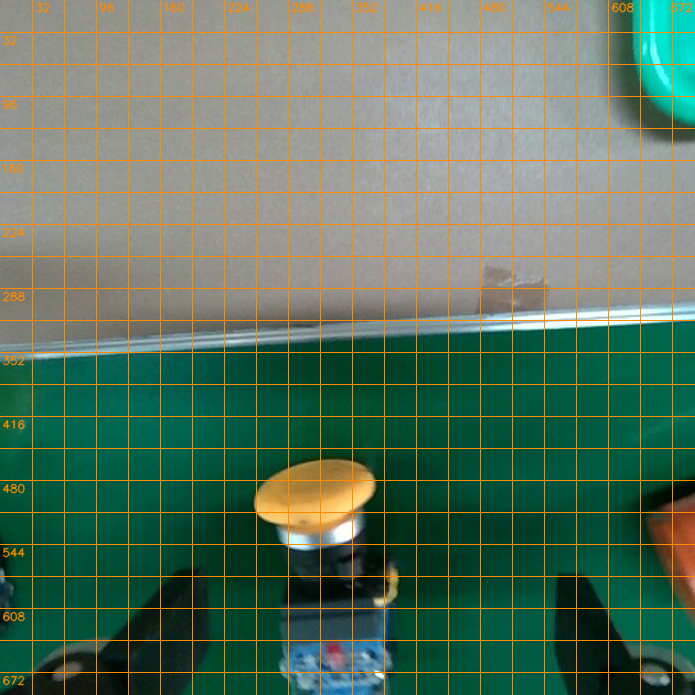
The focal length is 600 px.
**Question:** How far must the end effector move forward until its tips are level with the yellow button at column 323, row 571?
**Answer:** ~0.028 meters

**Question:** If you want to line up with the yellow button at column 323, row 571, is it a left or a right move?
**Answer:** left

